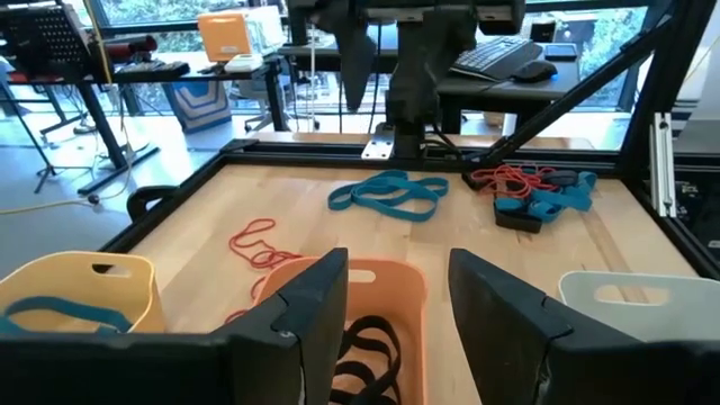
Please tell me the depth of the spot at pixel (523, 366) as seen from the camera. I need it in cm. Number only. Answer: 6.4
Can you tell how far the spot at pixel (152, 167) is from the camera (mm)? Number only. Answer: 2819
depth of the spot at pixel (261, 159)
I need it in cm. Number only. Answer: 70.9
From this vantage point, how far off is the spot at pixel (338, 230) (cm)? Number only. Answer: 51.7
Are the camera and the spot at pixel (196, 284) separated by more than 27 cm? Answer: yes
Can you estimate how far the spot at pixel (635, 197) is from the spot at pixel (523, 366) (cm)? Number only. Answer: 61.8
